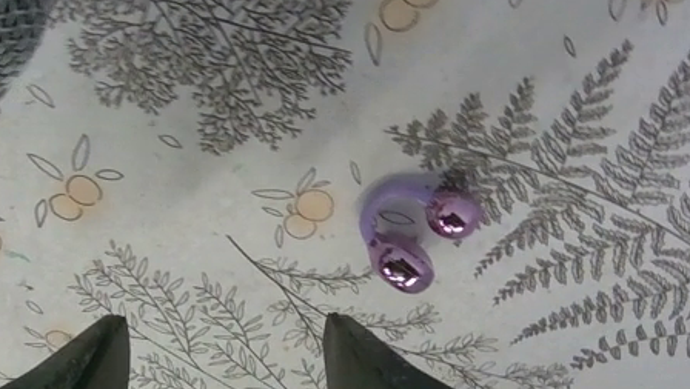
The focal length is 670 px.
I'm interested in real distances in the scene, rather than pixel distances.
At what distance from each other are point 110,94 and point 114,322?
0.057 meters

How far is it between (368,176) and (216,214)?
0.135 ft

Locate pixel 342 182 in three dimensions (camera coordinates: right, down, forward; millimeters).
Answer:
(-1, -3, 174)

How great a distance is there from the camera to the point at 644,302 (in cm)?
20.3

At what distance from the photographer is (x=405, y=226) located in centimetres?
18.2

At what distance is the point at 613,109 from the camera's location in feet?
0.554

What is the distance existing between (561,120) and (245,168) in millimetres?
76

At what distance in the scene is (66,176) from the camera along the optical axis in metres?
0.165

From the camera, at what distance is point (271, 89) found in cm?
15.8

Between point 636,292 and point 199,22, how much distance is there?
14.1cm

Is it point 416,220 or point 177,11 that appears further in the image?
point 416,220

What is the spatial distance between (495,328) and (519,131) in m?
0.065

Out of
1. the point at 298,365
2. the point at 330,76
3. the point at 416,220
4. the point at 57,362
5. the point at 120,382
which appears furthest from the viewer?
the point at 298,365

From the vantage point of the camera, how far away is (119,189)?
0.169 metres

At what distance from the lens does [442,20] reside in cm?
15.3

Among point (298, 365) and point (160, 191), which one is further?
point (298, 365)

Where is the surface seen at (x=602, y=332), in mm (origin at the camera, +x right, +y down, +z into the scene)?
(75, 41, 209)

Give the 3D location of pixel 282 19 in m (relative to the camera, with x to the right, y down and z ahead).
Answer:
(-0.014, -0.038, 0.150)

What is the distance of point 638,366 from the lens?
0.715 feet

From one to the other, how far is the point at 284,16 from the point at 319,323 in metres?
0.093

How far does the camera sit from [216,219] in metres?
0.176

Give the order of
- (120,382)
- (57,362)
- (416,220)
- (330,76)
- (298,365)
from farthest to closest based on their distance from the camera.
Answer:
(298,365)
(416,220)
(330,76)
(120,382)
(57,362)

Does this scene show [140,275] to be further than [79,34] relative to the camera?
Yes
